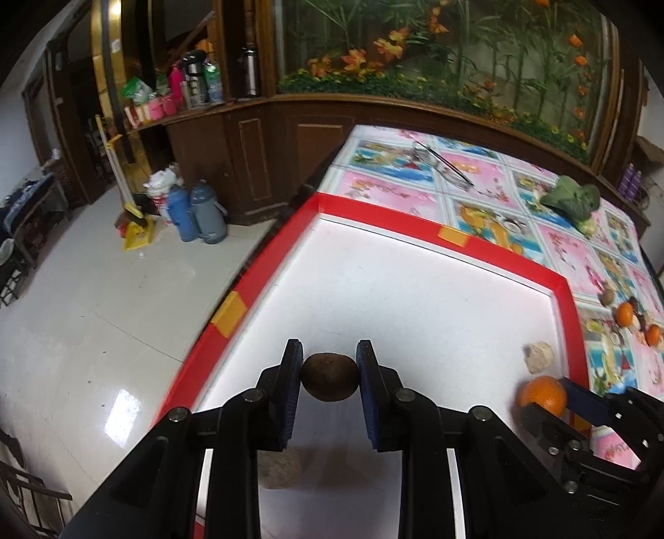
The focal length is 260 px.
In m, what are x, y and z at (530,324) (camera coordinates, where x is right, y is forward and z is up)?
(0.164, 0.159, -0.035)

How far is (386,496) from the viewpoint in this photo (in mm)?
92

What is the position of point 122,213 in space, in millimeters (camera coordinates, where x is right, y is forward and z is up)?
(-1606, 1461, 527)

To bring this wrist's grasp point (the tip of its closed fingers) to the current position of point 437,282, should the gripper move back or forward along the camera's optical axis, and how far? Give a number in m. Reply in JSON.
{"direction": "forward", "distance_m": 0.053}

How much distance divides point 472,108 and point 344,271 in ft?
3.809

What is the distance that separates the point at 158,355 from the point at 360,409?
3.581ft

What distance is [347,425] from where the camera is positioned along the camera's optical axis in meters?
0.119

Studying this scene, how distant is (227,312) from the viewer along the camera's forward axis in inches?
5.34

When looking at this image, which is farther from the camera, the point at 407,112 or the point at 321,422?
the point at 407,112

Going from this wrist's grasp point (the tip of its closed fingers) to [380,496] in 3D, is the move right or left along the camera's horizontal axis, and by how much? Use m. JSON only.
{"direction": "right", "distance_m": 0.026}

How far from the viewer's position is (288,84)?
92.9 cm

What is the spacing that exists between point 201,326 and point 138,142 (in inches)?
50.76

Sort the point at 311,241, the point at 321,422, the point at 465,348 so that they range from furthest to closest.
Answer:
the point at 311,241
the point at 465,348
the point at 321,422

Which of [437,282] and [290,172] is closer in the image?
[437,282]

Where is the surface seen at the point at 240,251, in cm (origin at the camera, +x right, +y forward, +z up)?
(-46.5, 128.5, 15.5)

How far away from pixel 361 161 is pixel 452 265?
0.684 ft

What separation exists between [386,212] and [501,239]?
0.148 metres

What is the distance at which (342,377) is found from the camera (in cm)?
10.4

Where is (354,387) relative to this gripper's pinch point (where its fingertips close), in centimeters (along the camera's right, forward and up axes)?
(1.1, -2.5, -1.2)

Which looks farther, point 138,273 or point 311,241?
point 138,273

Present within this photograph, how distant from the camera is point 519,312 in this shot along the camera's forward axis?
0.546 ft

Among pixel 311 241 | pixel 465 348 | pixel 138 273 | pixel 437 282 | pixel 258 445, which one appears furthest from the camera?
pixel 138 273

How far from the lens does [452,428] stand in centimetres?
6.5

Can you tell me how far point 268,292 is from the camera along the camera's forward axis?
17.4 centimetres

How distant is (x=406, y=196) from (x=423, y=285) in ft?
0.470

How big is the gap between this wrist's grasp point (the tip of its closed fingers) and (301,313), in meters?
0.040

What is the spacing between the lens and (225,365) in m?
0.138
